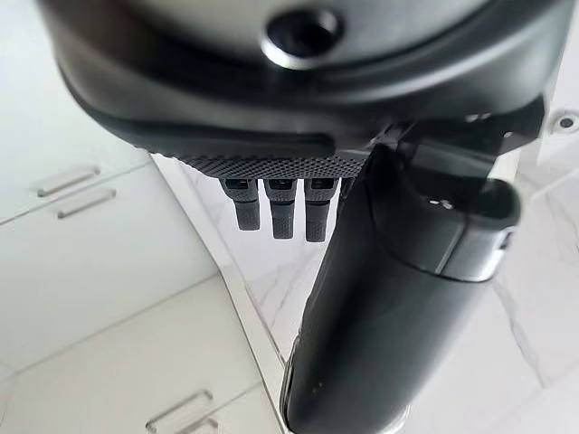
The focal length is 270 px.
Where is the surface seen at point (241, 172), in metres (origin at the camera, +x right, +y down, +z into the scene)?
(-0.023, -0.021, 0.101)

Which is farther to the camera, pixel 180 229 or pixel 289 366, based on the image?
pixel 180 229

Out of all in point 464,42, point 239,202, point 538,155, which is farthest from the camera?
point 538,155

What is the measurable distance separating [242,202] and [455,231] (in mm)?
121

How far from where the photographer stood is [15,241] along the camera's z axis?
0.655m

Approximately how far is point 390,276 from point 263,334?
0.577 metres

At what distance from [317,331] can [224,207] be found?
786 millimetres

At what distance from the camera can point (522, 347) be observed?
84.2 centimetres

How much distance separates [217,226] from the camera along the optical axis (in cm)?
83.6

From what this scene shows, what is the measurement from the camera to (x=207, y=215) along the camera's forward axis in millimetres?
811

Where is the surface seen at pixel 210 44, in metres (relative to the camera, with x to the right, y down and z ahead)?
(-0.015, -0.029, 0.044)

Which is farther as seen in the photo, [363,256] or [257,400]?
[257,400]

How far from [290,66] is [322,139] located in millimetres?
15

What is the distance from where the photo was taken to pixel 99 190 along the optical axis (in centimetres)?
67.9

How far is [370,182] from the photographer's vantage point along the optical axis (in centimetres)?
6.0

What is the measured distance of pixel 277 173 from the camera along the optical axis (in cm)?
9.9

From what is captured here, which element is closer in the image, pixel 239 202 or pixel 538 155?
pixel 239 202

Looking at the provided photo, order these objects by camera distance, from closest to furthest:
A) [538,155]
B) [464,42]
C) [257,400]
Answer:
1. [464,42]
2. [257,400]
3. [538,155]

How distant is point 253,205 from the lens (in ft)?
0.521

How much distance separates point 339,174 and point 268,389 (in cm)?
53.0

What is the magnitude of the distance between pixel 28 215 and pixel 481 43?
90.0cm

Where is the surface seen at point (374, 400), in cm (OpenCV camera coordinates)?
(2.0, 4.7, 7.4)

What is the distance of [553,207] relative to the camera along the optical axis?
985mm
